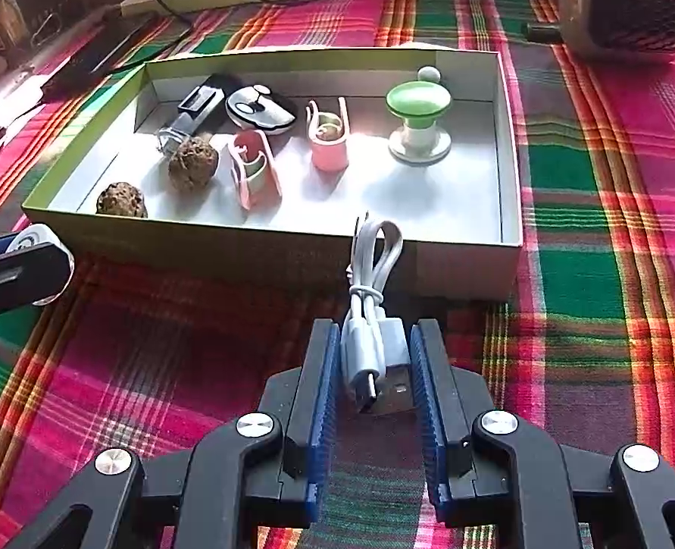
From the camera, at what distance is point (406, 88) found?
0.739 ft

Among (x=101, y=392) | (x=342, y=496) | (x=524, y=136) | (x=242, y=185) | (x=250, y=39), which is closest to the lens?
(x=342, y=496)

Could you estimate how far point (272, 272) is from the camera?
0.634 ft

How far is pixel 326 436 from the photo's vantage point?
87 millimetres

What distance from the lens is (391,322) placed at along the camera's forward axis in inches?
4.84

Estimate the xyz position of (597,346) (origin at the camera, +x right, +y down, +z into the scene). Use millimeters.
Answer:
(100, 31, 161)

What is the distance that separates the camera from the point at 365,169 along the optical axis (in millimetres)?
237

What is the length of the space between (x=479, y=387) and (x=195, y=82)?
0.931 ft

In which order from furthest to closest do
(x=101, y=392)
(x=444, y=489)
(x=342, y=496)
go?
(x=101, y=392)
(x=342, y=496)
(x=444, y=489)

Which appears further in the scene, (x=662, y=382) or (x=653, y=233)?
(x=653, y=233)

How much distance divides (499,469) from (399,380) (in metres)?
0.045

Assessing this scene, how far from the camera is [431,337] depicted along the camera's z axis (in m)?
0.111

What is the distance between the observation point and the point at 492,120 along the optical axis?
25.0 centimetres

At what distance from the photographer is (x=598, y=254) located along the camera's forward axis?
0.186 metres

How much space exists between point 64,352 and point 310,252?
130 mm

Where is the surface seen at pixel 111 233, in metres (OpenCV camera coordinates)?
(-0.106, -0.016, 0.199)

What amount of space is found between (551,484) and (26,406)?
21.3 cm

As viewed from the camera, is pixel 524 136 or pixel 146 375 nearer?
pixel 146 375

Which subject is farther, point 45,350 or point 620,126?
point 620,126

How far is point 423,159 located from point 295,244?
0.097 meters

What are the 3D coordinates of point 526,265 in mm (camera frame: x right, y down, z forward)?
(81, -2, 190)

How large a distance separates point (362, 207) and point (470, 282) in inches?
2.81

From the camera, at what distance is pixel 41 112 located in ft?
1.147
